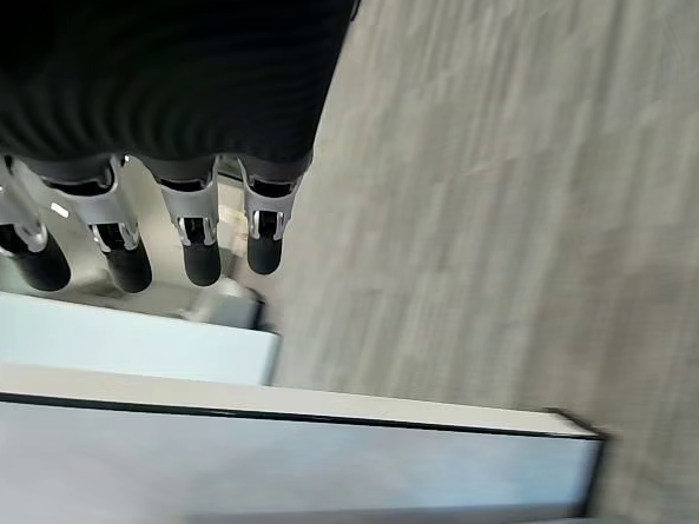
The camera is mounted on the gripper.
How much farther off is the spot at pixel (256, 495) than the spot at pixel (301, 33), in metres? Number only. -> 0.117
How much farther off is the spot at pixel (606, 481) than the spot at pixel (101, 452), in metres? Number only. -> 0.121
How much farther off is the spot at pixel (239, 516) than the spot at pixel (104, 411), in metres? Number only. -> 0.027
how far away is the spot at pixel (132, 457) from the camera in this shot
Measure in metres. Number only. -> 0.150
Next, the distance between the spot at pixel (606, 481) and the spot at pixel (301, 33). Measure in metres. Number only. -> 0.347
